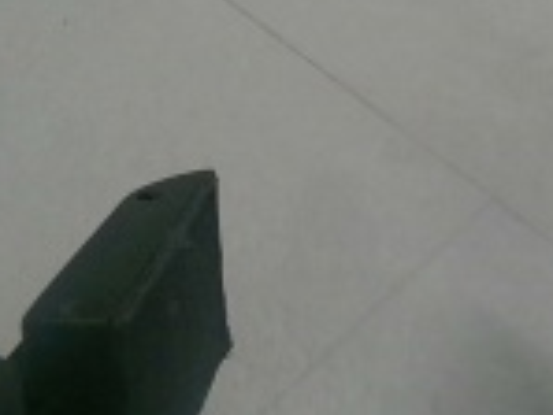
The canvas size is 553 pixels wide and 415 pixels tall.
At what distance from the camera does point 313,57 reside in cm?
18.7

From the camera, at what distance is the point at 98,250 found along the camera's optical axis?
0.084m

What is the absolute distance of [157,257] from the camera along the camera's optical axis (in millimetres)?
81

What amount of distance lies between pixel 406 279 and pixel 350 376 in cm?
2.1

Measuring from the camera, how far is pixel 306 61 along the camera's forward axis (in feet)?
0.612

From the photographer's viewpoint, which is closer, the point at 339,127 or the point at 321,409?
the point at 321,409

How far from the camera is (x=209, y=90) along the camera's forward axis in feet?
0.613

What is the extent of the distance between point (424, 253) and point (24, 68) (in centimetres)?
10.9

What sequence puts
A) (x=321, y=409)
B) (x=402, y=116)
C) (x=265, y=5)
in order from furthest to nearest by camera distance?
(x=265, y=5) > (x=402, y=116) > (x=321, y=409)

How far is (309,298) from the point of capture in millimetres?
154

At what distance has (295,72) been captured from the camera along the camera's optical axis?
185 mm

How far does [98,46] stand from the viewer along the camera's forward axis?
202 mm

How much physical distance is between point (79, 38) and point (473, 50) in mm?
96

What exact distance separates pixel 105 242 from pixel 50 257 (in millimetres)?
90

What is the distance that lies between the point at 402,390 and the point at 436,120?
0.060 meters

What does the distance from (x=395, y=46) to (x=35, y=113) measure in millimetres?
84

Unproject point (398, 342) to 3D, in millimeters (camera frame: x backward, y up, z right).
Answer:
(-145, -24, 22)

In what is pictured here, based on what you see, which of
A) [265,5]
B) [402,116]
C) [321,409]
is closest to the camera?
[321,409]

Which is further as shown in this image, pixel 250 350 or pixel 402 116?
pixel 402 116

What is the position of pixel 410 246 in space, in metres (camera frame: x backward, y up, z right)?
(-0.155, -0.007, 0.026)

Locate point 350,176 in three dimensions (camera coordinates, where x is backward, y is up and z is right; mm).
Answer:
(-167, 7, 16)

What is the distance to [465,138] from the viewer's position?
16.6cm
